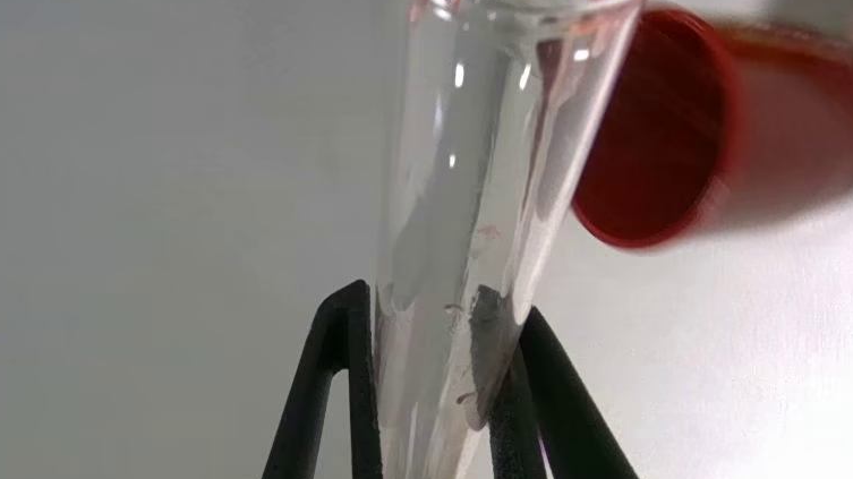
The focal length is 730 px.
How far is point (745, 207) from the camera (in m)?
0.24
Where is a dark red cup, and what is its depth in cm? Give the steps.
Location: (744, 121)
Opposite edges: (719, 228), (751, 25)
Size in pixels = sqrt((751 - 719)^2 + (228 - 25)^2) = 206 px
True size: about 6.6 cm
Depth = focal length * true size / size in pixels = 730 * 6.6 / 206 = 23.4 cm
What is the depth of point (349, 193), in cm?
44.5
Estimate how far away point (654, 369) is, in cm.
37.2
